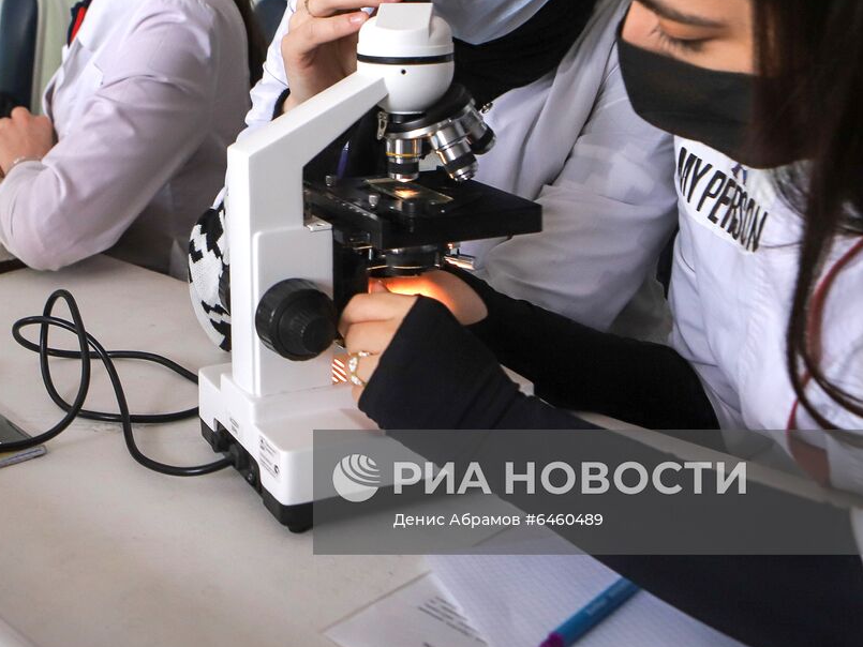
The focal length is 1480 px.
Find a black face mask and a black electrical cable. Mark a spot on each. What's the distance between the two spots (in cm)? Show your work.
Black face mask: pixel (693, 101), depth ≈ 80.9 cm
Black electrical cable: pixel (46, 378), depth ≈ 98.9 cm
Offset in the image plane ≈ 42.4 cm
Depth offset = 98.9 − 80.9 = 18.0 cm
Distance = √(offset in the image plane² + depth offset²) = √(42.4² + 18.0²) = 46.1 cm
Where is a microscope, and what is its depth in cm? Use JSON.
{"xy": [343, 235], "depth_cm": 83.9}
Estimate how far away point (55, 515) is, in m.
0.845
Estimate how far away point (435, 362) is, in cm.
78.5
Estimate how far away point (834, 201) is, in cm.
72.6
